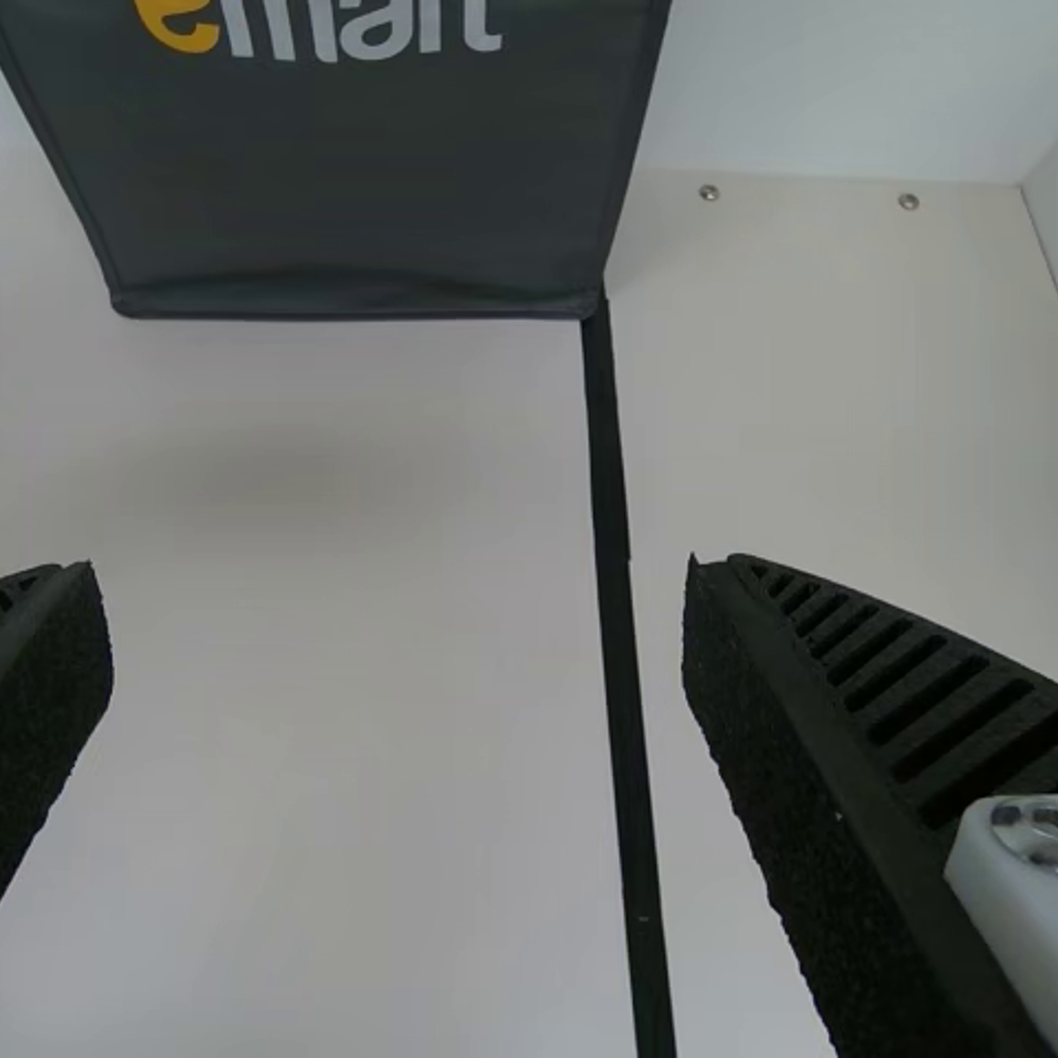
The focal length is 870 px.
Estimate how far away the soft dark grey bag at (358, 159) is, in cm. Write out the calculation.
Real size ≈ 29.1 cm
Opposite edges: (49, 159), (633, 159)
Apparent size = 633 − 49 = 584 px
Distance = focal length × real size ÷ apparent size = 870 × 29.1 ÷ 584 = 43.4 cm
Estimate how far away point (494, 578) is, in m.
0.464
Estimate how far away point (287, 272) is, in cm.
49.4
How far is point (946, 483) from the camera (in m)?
0.502
